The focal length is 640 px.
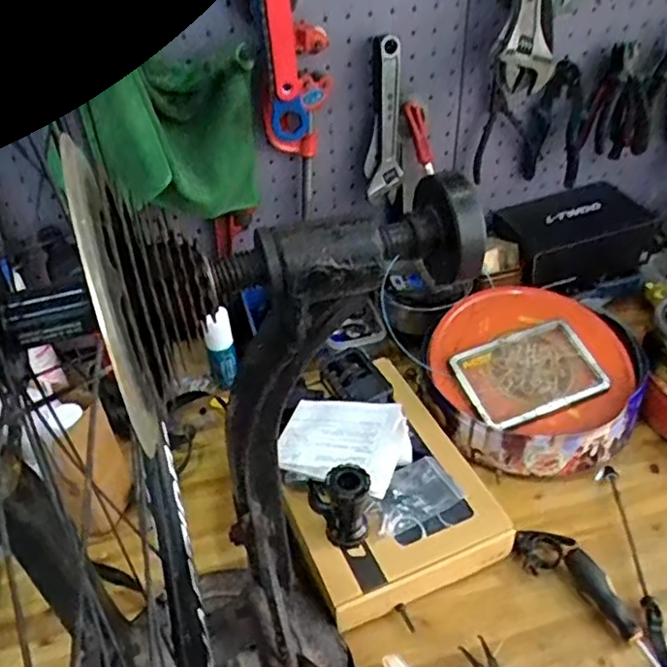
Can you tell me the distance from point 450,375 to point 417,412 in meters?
0.076

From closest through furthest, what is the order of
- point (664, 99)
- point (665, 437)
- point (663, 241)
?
point (665, 437) < point (664, 99) < point (663, 241)

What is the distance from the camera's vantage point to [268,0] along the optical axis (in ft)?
2.377

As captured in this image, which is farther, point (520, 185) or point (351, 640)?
point (520, 185)

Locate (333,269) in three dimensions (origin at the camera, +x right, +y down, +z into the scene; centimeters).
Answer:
(0.0, -3.1, 30.8)

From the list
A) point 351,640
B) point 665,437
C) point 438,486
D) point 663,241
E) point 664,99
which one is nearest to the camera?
point 351,640

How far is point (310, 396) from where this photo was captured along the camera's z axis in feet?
2.797

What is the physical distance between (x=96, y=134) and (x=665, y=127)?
84.1cm

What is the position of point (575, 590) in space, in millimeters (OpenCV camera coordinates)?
(270, 288, 711)

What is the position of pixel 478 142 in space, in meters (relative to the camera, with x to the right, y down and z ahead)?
(0.220, -0.289, 0.966)

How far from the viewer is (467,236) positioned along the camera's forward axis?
1.036ft

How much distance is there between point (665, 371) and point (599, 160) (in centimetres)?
35.6

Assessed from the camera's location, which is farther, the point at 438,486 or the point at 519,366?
the point at 519,366

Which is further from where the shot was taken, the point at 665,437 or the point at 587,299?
the point at 587,299

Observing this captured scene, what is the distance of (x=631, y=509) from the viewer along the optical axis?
79.1cm

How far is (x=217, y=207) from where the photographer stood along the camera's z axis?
2.781 feet

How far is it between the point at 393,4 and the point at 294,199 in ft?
0.955

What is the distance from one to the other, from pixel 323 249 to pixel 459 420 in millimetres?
576

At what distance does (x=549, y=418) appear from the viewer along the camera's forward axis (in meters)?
0.833

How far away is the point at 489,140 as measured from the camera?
3.160 feet

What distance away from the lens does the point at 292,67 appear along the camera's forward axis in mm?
778

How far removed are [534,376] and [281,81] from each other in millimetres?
508

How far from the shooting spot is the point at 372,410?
0.768 meters
